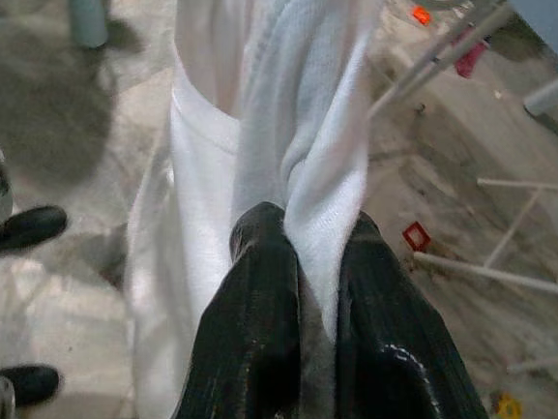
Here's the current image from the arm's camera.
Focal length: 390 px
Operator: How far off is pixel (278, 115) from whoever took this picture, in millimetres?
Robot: 90 mm
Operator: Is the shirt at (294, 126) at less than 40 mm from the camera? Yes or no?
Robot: No
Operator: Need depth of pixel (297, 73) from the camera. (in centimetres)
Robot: 8.3 cm
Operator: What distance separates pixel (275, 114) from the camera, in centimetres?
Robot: 9.0 cm
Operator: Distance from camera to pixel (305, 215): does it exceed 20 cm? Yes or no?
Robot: No
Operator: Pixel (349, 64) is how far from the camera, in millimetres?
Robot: 82 mm
